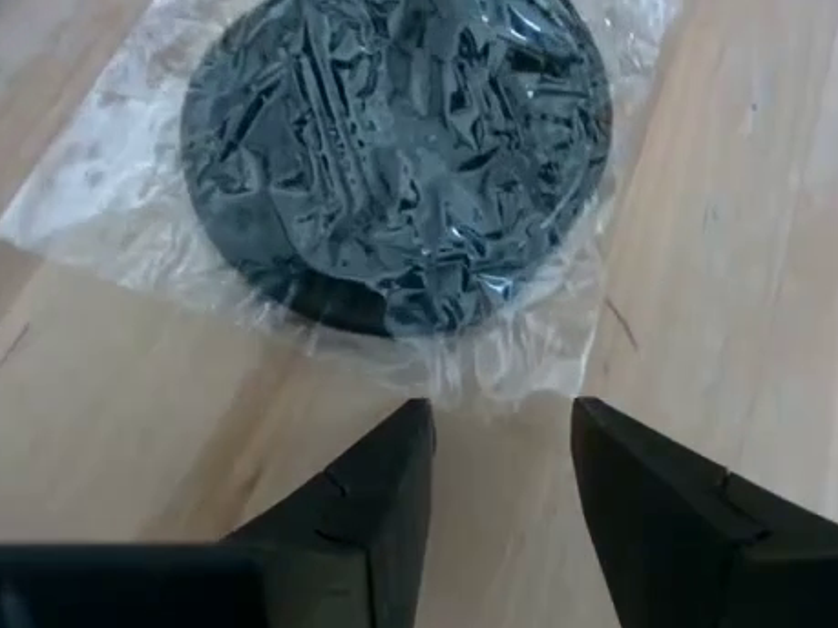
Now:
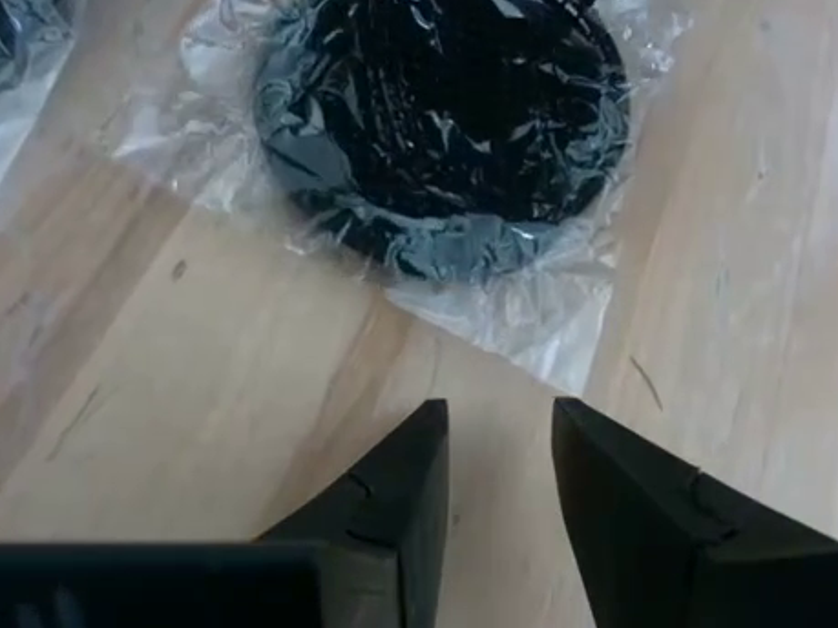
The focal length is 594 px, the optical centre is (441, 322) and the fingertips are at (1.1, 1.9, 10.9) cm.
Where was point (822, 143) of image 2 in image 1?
[825, 70]
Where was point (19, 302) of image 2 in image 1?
out of view
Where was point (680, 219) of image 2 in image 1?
[663, 152]
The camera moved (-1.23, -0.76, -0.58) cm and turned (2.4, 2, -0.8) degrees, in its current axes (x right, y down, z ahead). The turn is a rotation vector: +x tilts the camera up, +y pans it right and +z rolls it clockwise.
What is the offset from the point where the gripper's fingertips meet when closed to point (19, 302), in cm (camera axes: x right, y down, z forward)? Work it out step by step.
Same point in image 1: out of view, so can't triangulate
Depth ≈ 9.5 cm
Right of the camera = (x - centre x) * depth / focal length = (19 - 441) * 9.5 / 594 = -6.7 cm
Down from the camera = (y - centre y) * depth / focal length = (302 - 322) * 9.5 / 594 = -0.3 cm
From the fingertips = (right, down, depth) - fingertips = (-6.7, -0.3, 9.5) - (1.1, 1.9, 10.9) = (-7.8, -2.2, -1.4) cm
Is that point where the fingertips would close? no
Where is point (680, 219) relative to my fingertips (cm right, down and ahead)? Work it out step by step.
Same point in image 1: (663, 152)
Lens distortion: small
Corrected for the turn = (663, 152) rotated by (-2.4, -2, 0.8) degrees = (640, 183)
Parallax in x = 640 - 680 = -40 px
Pixels from centre = 640 - 441 = 199 px
Depth = (focal length * move right - pixels from centre * move ahead) / parallax = (594 * (-1.23) - 199 * (-0.58)) / (-40) = (-730.62 - (-115.42)) / (-40) = -615.2 / (-40) = 15.4 cm
Right of the camera = (x - centre x) * depth / focal length = (680 - 441) * 15.4 / 594 = 6.2 cm
Down from the camera = (y - centre y) * depth / focal length = (219 - 322) * 15.4 / 594 = -2.7 cm
From the fingertips = (right, down, depth) - fingertips = (6.2, -2.7, 15.4) - (1.1, 1.9, 10.9) = (5.1, -4.6, 4.5) cm
Is that point where the fingertips would close? no
